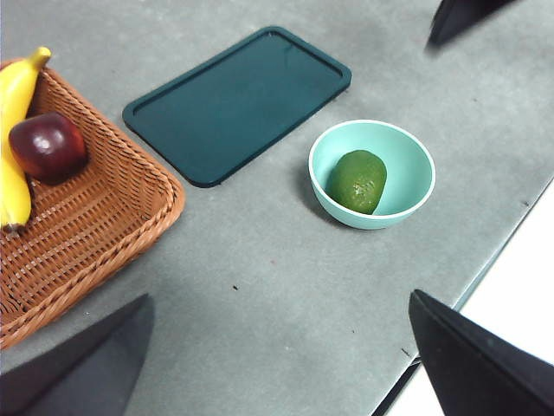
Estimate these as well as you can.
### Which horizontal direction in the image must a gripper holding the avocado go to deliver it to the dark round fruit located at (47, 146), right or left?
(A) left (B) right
A

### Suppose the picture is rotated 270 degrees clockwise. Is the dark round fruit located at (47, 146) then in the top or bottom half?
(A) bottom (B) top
A

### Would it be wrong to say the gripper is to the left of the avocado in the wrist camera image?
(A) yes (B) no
B

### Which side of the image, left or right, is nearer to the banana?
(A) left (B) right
A

